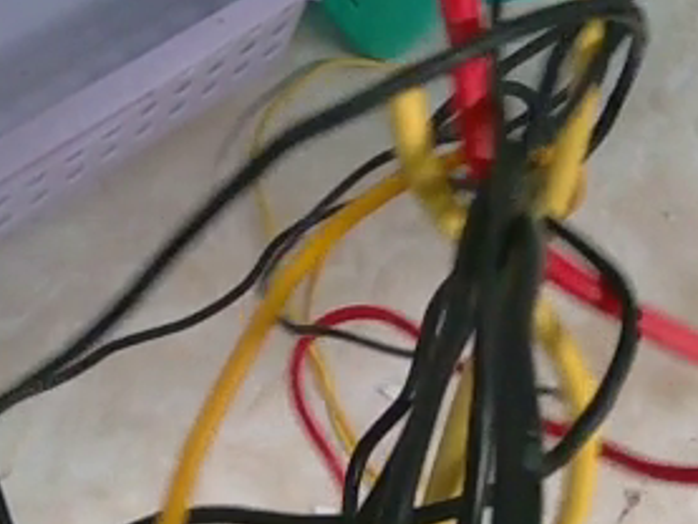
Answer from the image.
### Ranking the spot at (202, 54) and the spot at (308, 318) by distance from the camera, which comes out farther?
Measured from the camera, the farther of the spot at (202, 54) and the spot at (308, 318) is the spot at (308, 318).

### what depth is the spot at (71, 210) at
The spot at (71, 210) is at a depth of 36.0 centimeters.

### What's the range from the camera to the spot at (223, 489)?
The depth of the spot at (223, 489) is 33.5 centimeters.

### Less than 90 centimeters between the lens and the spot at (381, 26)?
yes

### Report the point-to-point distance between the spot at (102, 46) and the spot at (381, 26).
As the crow flies, the spot at (102, 46) to the spot at (381, 26) is 10.7 centimeters.

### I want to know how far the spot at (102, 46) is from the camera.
The picture puts the spot at (102, 46) at a depth of 38.5 centimeters.

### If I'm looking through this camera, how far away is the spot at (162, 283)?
The distance between the lens and the spot at (162, 283) is 35.7 centimeters.

